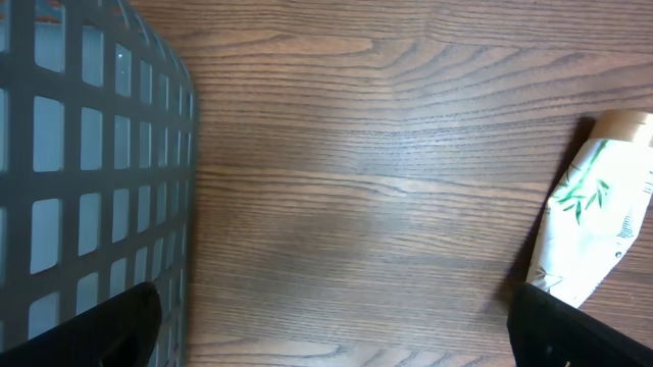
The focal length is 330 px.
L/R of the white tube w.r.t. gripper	right
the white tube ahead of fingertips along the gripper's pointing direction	16.3 cm
